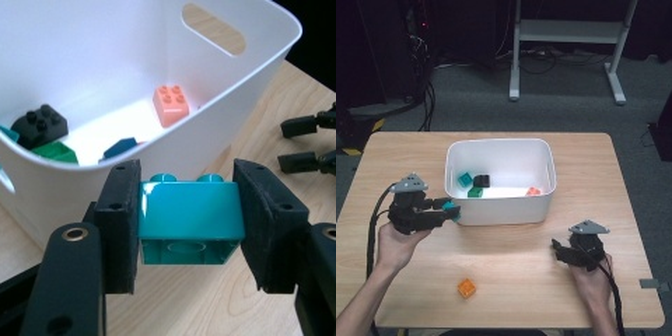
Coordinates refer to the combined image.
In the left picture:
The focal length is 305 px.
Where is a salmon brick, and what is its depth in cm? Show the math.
Pixel: (173, 104)
Edge pixels: (155, 110), (185, 99)
Span in the image = sqrt((185 - 155)^2 + (110 - 99)^2) = 32 px
Physical span: about 3.7 cm
Depth = focal length * physical span / span in the image = 305 * 3.7 / 32 = 35.3 cm
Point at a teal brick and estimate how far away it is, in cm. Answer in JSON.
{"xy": [191, 220], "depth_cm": 9.1}
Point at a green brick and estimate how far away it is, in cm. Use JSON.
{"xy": [55, 150], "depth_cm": 27.9}
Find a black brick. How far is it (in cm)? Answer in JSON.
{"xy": [41, 125], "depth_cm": 28.4}
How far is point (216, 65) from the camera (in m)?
0.332
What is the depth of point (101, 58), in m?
0.341
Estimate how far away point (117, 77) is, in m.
0.371
